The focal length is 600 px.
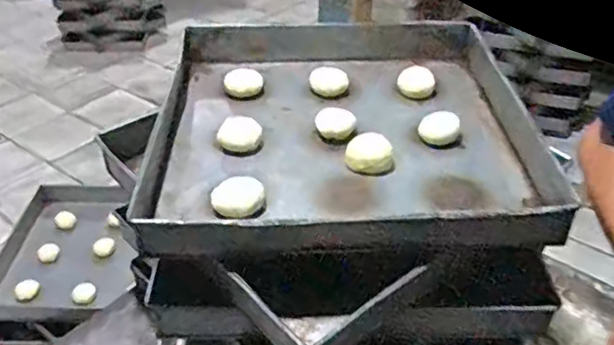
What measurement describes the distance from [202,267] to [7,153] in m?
2.082

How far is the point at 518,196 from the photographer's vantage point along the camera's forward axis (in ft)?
2.312

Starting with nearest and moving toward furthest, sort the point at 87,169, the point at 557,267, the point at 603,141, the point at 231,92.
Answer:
the point at 603,141 < the point at 231,92 < the point at 557,267 < the point at 87,169

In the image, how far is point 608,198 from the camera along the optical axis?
757mm

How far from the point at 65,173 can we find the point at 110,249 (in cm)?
106.6

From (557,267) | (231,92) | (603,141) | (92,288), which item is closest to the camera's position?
(603,141)

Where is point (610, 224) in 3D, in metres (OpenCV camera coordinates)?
(0.375, 0.064, 0.744)

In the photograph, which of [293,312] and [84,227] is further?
[84,227]

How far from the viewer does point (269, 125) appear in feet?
2.691

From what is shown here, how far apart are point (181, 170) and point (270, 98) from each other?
0.188 meters

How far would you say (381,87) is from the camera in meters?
0.878

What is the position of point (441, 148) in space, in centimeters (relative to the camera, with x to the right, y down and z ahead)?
(17.3, -3.1, 77.9)

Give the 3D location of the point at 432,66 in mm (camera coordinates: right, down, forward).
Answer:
(196, -167, 946)

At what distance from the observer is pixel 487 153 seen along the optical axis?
2.518ft

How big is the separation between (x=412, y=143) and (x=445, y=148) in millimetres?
43

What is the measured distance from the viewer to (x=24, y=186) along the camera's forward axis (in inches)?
95.28

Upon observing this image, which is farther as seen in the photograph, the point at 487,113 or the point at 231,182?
the point at 487,113

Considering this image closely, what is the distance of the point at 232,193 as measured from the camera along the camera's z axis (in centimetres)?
67.4

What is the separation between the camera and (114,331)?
0.882 meters

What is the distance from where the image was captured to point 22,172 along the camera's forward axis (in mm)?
2453

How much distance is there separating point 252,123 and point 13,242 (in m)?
1.061

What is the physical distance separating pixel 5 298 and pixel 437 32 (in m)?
1.218
